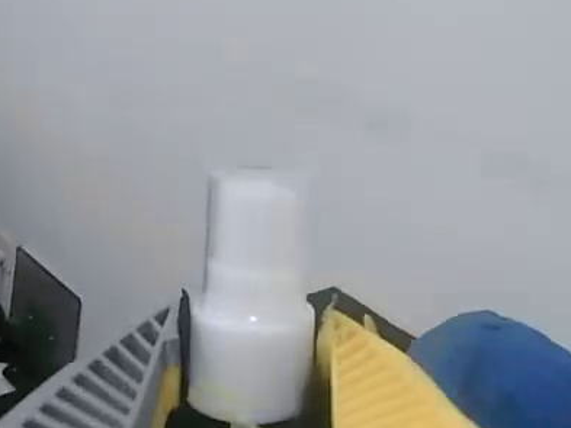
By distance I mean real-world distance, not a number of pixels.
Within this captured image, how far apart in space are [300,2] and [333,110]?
14.0 centimetres

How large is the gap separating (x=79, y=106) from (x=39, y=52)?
0.496 feet

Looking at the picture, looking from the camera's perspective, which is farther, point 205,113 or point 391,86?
point 205,113

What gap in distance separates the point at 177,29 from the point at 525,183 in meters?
0.539

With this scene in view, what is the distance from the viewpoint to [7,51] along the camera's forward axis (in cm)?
125.8

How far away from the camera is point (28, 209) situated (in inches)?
51.63

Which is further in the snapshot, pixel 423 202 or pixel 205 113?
pixel 205 113

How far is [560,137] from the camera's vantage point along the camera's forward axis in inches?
24.37

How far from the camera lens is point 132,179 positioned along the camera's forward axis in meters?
1.069

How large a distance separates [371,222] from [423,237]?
6.9cm

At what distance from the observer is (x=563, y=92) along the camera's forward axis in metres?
0.611

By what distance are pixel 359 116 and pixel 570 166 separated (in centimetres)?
23.5

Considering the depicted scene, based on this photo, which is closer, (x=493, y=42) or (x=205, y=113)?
(x=493, y=42)

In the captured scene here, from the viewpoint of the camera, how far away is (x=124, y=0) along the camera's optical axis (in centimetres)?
101.3

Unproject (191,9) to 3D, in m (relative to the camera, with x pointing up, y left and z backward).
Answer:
(0.289, 0.133, -0.918)

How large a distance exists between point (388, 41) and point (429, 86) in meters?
0.071

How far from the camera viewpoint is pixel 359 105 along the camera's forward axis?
2.484 feet

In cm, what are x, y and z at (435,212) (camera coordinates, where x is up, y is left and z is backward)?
(0.2, -15.9, -71.3)

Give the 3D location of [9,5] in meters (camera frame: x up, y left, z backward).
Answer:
(0.398, 0.525, -1.228)

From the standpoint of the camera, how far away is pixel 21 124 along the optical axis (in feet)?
4.176

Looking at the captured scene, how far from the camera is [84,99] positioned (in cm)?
112.3
